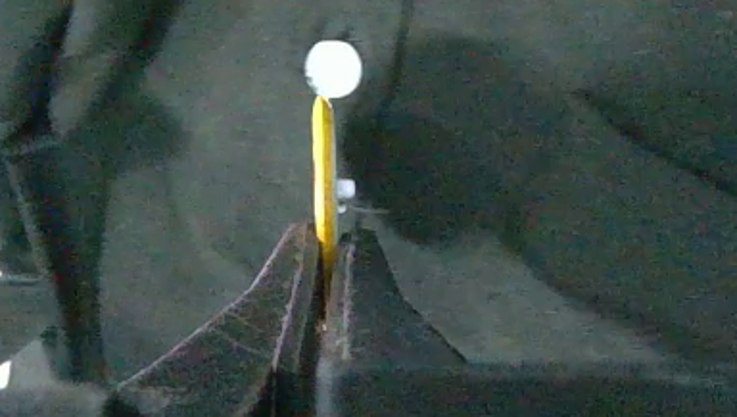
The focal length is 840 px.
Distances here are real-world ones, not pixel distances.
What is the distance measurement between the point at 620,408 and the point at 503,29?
11.0 cm

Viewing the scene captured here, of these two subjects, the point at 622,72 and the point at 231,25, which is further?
the point at 231,25

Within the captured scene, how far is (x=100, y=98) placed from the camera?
22.8 centimetres

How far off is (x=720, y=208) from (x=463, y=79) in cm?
4.8

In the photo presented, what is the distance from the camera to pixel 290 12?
6.82 inches

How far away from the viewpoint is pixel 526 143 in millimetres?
141

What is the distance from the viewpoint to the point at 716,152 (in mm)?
117

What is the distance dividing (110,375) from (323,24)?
0.670 ft

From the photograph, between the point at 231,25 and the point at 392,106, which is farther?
the point at 231,25

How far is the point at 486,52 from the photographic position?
5.51 inches

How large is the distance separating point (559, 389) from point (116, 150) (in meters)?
0.24

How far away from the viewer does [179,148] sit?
8.89 inches

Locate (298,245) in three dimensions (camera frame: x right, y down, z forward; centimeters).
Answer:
(-1.1, 0.5, 12.7)

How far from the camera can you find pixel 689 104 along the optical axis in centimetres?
11.7

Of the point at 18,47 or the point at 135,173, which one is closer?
the point at 18,47

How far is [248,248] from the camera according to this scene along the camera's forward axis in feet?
0.70

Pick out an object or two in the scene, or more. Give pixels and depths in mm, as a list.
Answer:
- pale button (332, 70): 169 mm
- yellow brooch (325, 171): 149 mm

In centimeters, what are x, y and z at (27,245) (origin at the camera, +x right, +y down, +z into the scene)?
(-12.9, 1.3, 31.7)
